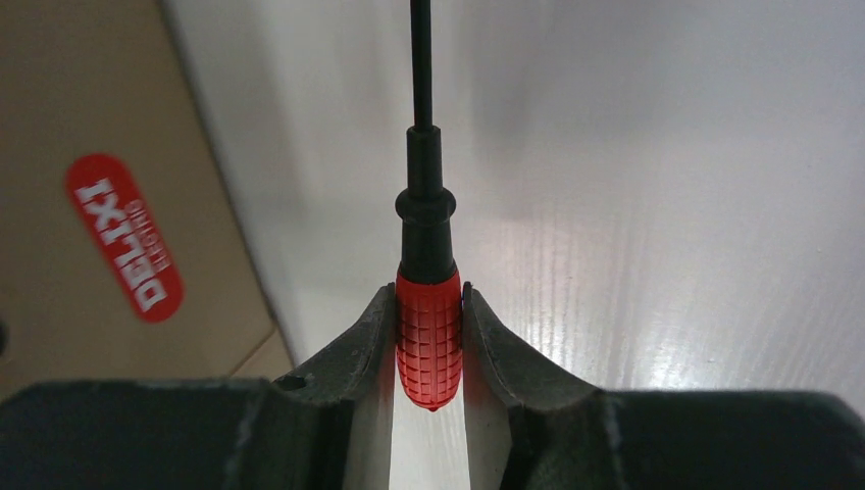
Query: In this frame rotated by 180 degrees, is the screwdriver seen at x=428, y=337 to the left or right of the red oval sticker seen at x=124, y=237?
Result: left
Query: In a horizontally flipped copy of this photo, which side of the red oval sticker seen at x=124, y=237 would the screwdriver seen at x=428, y=337 be on: left or right?
Result: left
Query: After rotating the image 180 degrees, would the screwdriver seen at x=428, y=337 be shown lower than the red oval sticker seen at x=124, y=237?
Result: no
Query: Suppose a haze effect is added that grows stronger toward the bottom of the picture; which of the red oval sticker seen at x=124, y=237 or the screwdriver seen at x=428, y=337 looks hazier?
Result: the screwdriver
